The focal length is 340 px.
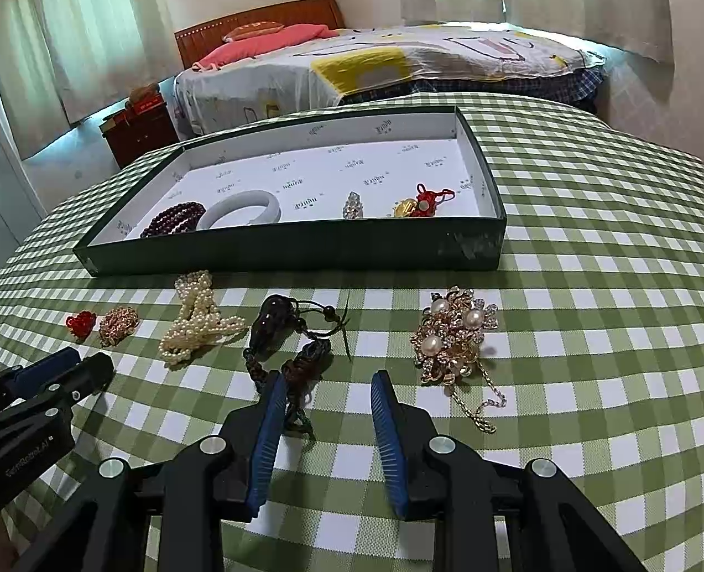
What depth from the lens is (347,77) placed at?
1.903 feet

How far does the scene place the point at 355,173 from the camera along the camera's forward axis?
11.29 inches

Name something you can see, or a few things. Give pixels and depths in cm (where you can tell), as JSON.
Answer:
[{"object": "gold pearl brooch", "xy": [453, 341], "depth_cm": 14.0}, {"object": "dark beaded cord necklace", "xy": [270, 320]}]

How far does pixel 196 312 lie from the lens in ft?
0.59

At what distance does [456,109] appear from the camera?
0.30 meters

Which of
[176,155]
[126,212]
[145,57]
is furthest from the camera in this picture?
[145,57]

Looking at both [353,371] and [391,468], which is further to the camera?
[353,371]

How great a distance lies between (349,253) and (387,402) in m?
0.10

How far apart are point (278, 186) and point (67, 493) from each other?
11.31 inches

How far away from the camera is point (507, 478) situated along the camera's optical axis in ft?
0.23

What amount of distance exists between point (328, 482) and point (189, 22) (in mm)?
2841

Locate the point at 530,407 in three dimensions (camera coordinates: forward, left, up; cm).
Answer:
(12.2, -7.5, -5.0)

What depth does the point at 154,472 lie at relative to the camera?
65 mm

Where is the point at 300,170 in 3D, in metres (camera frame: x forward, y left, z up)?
(0.312, 0.048, 0.112)

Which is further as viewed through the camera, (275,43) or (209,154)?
(275,43)

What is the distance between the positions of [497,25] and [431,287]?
6.273ft

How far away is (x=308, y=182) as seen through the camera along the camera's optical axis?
11.37 inches

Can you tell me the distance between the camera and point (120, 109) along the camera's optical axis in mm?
1755
